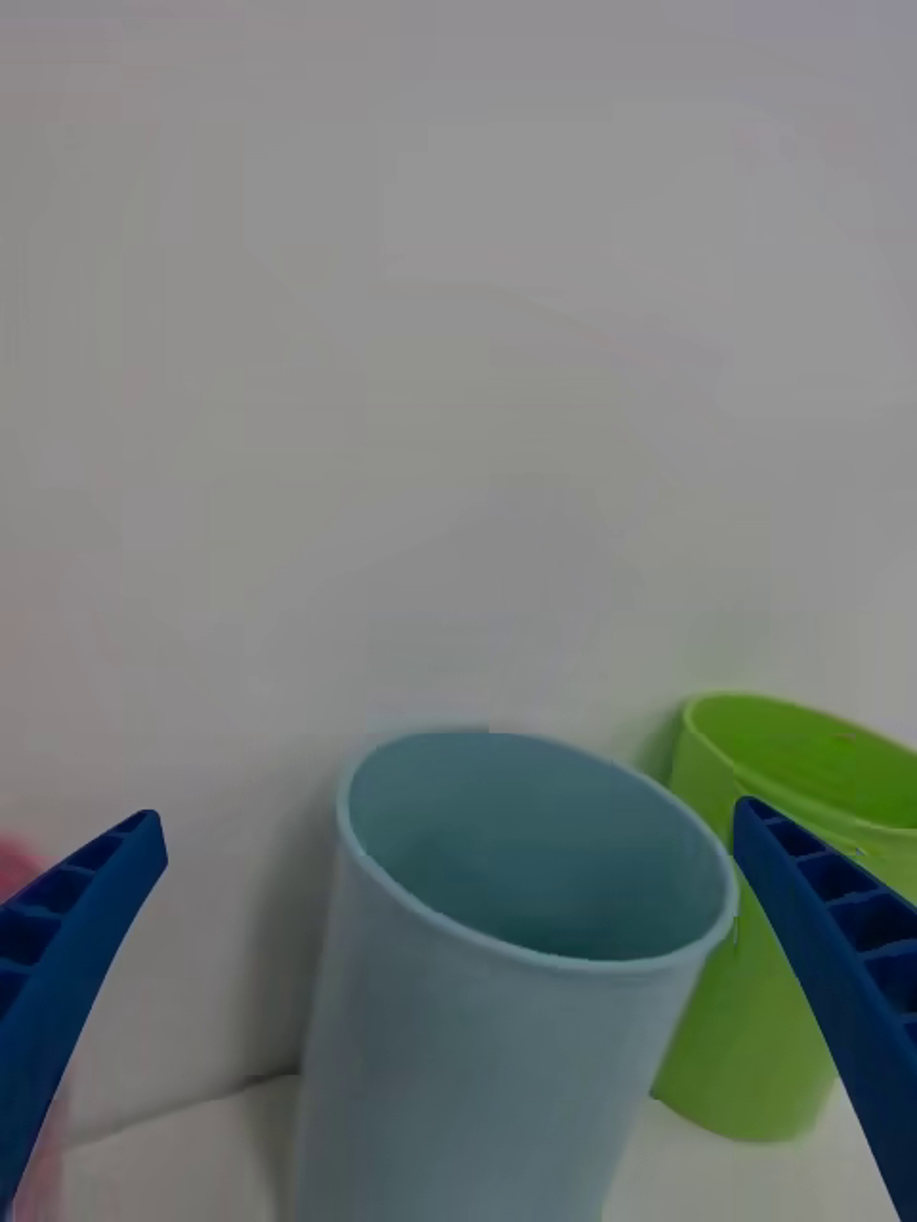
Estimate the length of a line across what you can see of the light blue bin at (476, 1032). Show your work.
Physical size ≈ 14.2 cm
Edges: (320, 966), (680, 1013)
Apparent size = √((680 − 320)² + (1013 − 966)²) = 363 px
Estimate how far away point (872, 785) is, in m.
0.49
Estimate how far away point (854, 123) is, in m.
0.39
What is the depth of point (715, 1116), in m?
0.44
